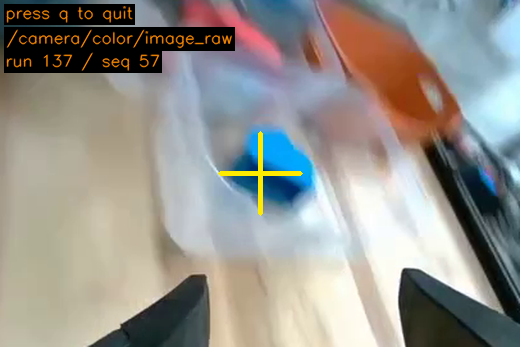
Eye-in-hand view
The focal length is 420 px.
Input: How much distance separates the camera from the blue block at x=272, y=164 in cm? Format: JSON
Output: {"estimate_cm": 31.6}
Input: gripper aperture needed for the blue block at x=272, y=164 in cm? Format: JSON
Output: {"estimate_cm": 6.2}
